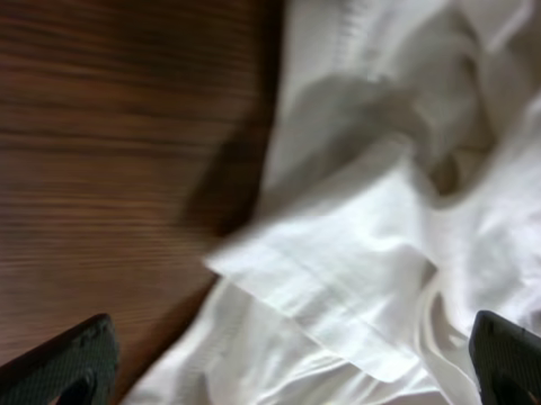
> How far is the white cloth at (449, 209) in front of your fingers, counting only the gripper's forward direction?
69 mm more.
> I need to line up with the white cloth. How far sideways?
Looks like 66 mm to the right.
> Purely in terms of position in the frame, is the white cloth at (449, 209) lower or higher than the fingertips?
The white cloth at (449, 209) is higher in the frame.
